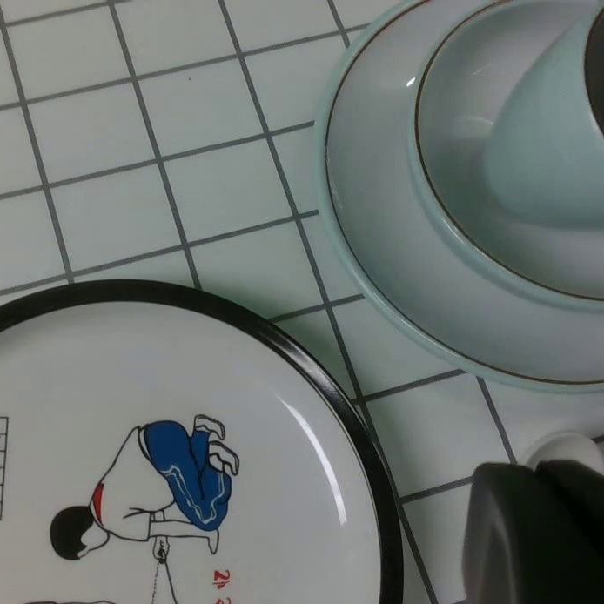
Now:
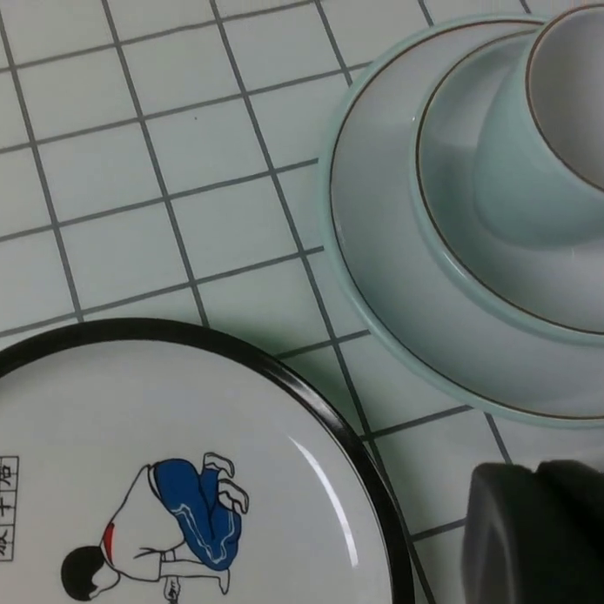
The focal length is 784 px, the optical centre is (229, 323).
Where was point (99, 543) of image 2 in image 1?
[88, 503]
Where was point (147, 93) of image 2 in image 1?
[140, 53]
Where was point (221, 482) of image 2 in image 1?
[212, 444]
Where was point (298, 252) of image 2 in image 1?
[292, 216]
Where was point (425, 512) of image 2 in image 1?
[415, 475]
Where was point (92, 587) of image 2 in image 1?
[81, 546]
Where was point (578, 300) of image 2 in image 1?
[573, 266]
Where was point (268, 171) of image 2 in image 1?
[263, 133]
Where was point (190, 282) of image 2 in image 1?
[182, 245]
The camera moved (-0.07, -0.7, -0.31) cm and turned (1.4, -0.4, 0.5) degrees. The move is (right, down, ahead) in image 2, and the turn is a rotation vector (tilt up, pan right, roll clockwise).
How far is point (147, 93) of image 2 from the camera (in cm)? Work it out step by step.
In image 1: (140, 53)
Lens distortion: small
Without the rotation = (140, 53) rotated by (-1.4, 0.4, -0.5) degrees = (144, 75)
Shift in y = 75 − 93 = -18 px
Pixels from centre = 75 − 323 = -248 px
Depth = (focal length × move down − pixels from centre × move ahead) ÷ shift = (784 × (-0.7) − (-248) × (-0.31)) ÷ (-18) = (-548.8 − 76.88) ÷ (-18) = -625.68 ÷ (-18) = 34.8 cm
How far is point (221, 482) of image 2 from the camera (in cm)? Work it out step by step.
In image 1: (212, 444)
Lens distortion: small
Without the rotation = (212, 444) rotated by (-1.4, 0.4, -0.5) degrees = (219, 464)
Shift in y = 464 − 482 = -18 px
Pixels from centre = 464 − 323 = 141 px
Depth = (focal length × move down − pixels from centre × move ahead) ÷ shift = (784 × (-0.7) − 141 × (-0.31)) ÷ (-18) = (-548.8 − (-43.71)) ÷ (-18) = -505.09 ÷ (-18) = 28.1 cm
